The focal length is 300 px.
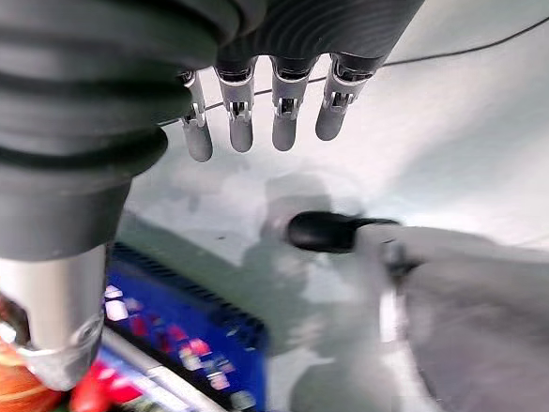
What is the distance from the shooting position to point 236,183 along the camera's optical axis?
0.567m

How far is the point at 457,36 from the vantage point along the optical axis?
0.524m

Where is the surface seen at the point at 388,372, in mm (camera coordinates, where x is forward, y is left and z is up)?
(524, -198, -289)

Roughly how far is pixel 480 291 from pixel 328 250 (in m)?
0.316

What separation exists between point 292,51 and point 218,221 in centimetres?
49.2

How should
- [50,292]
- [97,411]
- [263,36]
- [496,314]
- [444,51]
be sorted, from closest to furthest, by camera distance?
[50,292], [263,36], [496,314], [97,411], [444,51]

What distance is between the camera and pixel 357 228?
17.95 inches

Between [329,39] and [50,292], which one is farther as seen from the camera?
[329,39]

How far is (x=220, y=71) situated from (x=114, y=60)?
9.5 cm

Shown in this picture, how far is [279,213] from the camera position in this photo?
0.557 meters

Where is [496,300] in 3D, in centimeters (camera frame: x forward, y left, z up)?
(14.5, -10.4, -4.5)

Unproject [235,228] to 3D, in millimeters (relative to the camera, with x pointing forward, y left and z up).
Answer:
(559, 76, -42)

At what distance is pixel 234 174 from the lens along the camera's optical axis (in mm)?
569

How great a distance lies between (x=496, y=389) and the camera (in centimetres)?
11.4

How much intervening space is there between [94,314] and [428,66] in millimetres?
613

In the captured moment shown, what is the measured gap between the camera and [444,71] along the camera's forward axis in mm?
529

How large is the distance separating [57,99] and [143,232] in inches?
22.76

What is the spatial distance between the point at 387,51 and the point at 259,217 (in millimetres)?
466

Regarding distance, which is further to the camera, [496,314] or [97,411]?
[97,411]

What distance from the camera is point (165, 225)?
0.565 m

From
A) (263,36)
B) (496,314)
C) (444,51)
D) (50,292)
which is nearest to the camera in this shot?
(50,292)

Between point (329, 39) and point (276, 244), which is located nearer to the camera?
point (329, 39)

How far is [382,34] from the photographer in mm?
89
